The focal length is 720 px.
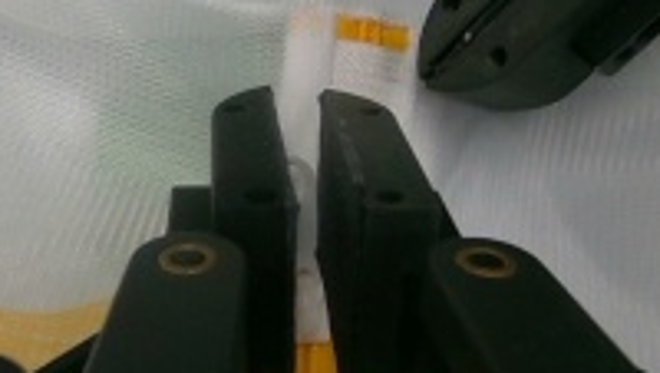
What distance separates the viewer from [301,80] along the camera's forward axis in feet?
0.346

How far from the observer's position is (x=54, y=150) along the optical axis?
105 millimetres

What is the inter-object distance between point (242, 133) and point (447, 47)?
0.131ft

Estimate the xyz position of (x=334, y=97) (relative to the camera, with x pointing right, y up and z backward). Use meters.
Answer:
(0.000, 0.011, -0.092)

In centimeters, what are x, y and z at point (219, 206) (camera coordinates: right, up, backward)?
(-1.1, -0.2, -7.3)

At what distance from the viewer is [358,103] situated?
0.299 feet

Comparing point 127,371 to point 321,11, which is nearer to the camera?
point 127,371

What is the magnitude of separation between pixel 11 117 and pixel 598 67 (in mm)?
88

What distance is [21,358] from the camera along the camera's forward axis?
0.094m

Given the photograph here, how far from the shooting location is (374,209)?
6.8cm

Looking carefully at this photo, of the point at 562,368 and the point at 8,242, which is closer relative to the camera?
the point at 562,368

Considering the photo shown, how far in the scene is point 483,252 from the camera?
0.227ft

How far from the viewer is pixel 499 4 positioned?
0.106 meters

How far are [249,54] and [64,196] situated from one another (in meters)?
0.035

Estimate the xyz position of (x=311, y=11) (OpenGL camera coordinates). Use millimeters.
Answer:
(-3, 27, -109)

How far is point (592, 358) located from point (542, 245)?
0.202 ft

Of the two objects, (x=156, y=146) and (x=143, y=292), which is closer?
(x=143, y=292)

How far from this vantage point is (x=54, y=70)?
0.109 metres

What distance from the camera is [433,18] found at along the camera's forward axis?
0.368ft

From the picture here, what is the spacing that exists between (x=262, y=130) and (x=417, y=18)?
2.03 inches
